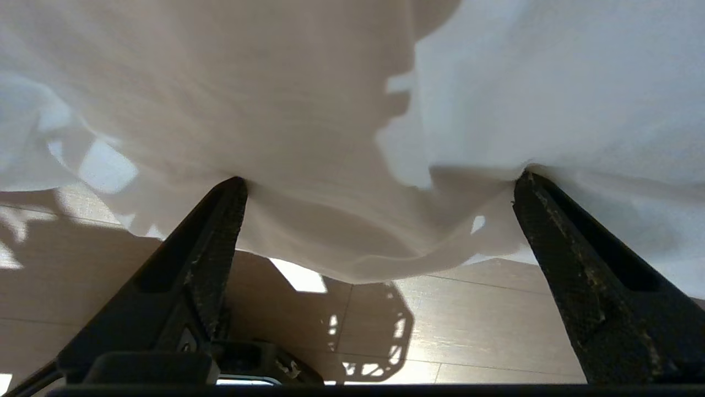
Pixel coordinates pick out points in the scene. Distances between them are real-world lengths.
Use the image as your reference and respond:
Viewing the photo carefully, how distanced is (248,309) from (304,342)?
0.140 meters

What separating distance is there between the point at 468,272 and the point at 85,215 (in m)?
0.749

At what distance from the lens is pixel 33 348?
2.168ft

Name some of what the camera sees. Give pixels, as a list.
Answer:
- duvet [308, 110]

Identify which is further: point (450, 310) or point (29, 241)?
point (450, 310)

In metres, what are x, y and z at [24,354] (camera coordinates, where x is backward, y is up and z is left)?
(-0.660, -0.287, 0.616)

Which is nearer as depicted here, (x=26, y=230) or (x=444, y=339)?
(x=26, y=230)

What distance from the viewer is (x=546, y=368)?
862 mm

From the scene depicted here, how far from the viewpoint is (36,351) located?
2.174 feet

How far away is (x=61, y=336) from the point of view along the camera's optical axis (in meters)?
0.663

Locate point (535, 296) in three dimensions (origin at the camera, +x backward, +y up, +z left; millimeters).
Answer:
(-809, -219, -415)

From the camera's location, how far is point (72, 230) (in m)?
0.627

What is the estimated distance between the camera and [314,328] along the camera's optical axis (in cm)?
74.3

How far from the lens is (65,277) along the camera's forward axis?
0.643 meters

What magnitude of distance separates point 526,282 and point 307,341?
501 millimetres

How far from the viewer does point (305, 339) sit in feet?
2.448

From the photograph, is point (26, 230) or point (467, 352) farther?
point (467, 352)

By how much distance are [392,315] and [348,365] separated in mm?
149
